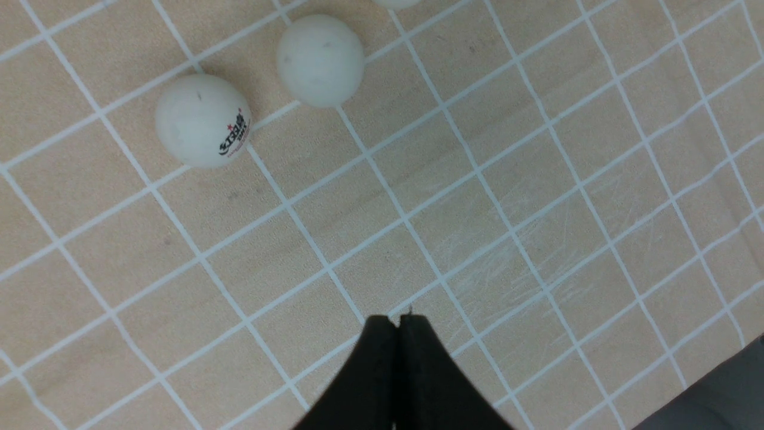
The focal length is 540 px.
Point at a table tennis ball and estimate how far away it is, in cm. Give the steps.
Location: (203, 117)
Edge pixels: (155, 114), (249, 127)
Span in pixels = sqrt((249 - 155)**2 + (127 - 114)**2) = 95 px
Actual span ~ 3.8 cm
Distance from the camera = focal length * actual span / span in pixels = 540 * 3.8 / 95 = 21.6 cm
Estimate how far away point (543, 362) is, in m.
0.31
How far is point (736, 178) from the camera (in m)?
0.33
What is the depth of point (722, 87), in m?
0.32
